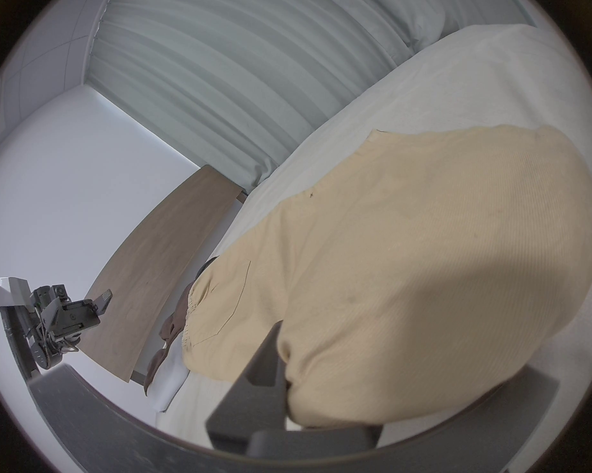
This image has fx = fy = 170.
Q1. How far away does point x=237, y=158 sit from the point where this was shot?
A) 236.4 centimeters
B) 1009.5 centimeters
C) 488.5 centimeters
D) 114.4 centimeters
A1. D

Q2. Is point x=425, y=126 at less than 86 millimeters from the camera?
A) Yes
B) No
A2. B

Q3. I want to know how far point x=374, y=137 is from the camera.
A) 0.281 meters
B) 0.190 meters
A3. B

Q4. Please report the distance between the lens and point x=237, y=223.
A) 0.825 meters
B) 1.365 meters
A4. A

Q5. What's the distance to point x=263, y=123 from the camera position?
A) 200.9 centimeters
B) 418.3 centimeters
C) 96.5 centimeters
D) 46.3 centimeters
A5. C

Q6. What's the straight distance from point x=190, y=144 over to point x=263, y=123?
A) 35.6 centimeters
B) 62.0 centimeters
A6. B

